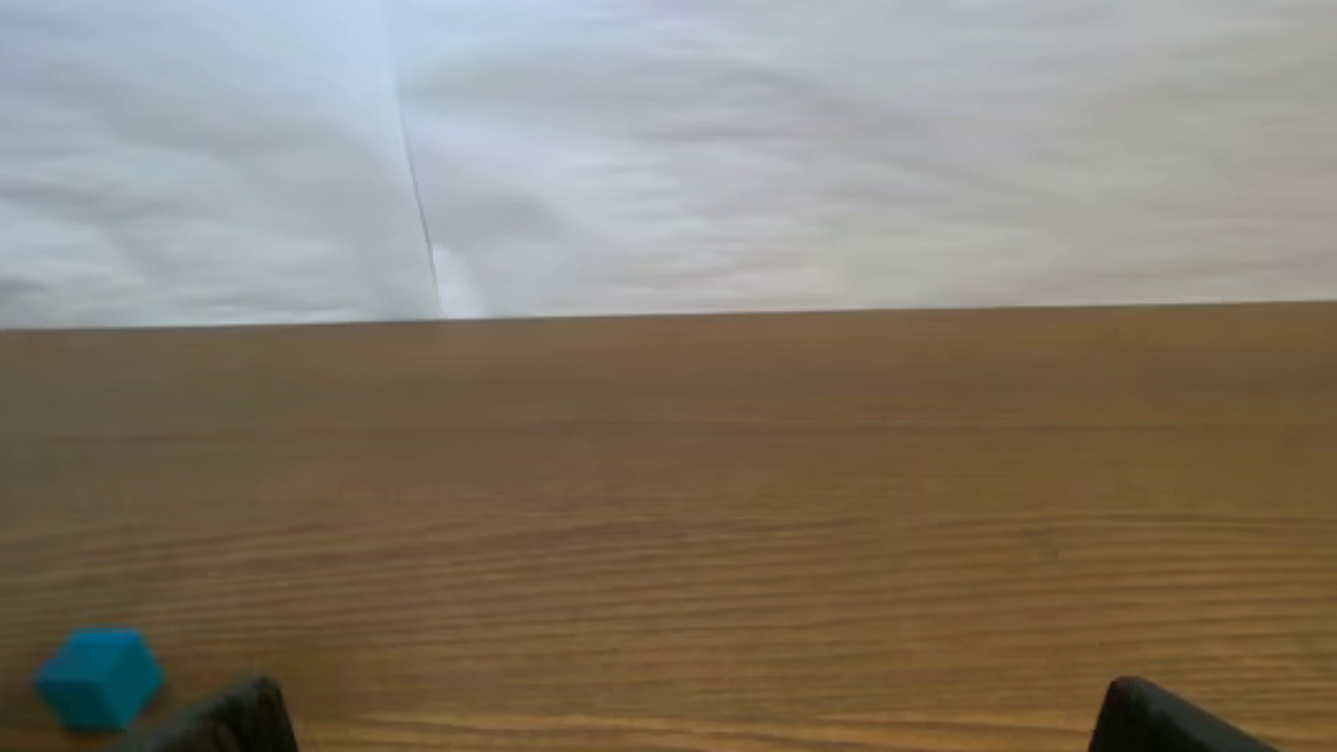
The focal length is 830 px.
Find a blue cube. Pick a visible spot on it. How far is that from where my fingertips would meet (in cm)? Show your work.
Where the fingertips would meet: at (692, 719), depth: about 9.9 cm
Blue cube: at (100, 679), depth: about 30.7 cm
Forward = object depth - fingertip depth = 30.7 - 9.9 = 20.8 cm
Right of the fingertips: about -22.1 cm
Down from the fingertips: about 5.0 cm
Straight-line distance = sqrt(forward^2 + right^2 + down^2) = sqrt(20.8^2 + (-22.1)^2 + 5.0^2) = 30.8 cm
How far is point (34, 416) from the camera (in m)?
0.539
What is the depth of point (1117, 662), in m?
0.326
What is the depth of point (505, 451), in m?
0.479
